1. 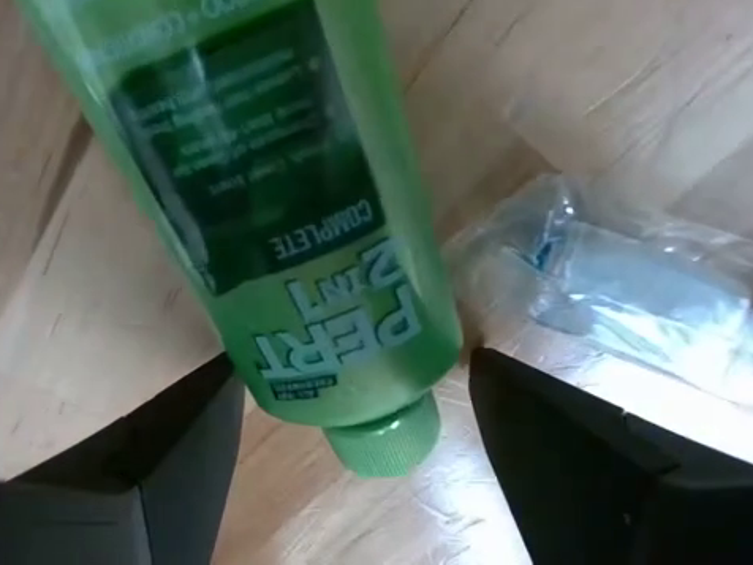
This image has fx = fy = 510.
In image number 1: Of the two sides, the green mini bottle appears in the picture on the left.
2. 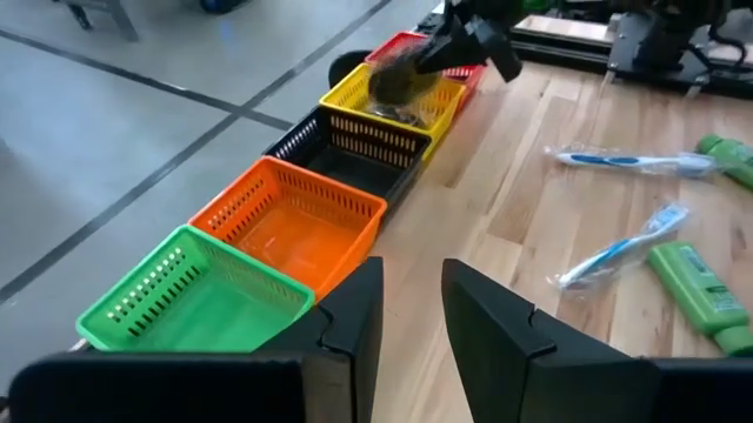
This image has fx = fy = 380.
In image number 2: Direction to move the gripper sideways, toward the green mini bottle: right.
